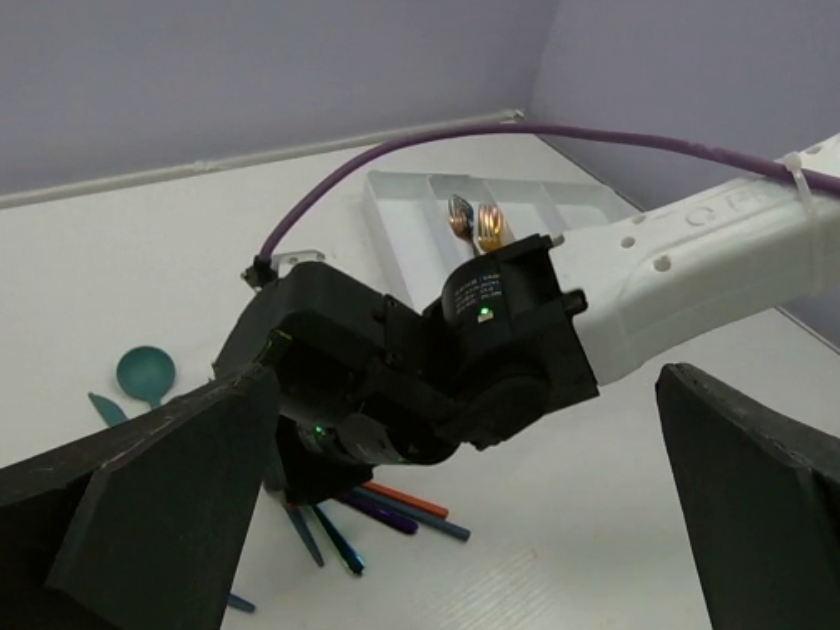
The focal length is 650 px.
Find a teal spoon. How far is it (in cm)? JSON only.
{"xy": [147, 369], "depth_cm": 51.0}
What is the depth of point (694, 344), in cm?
73.4
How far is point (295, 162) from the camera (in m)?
0.793
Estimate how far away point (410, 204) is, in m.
0.781
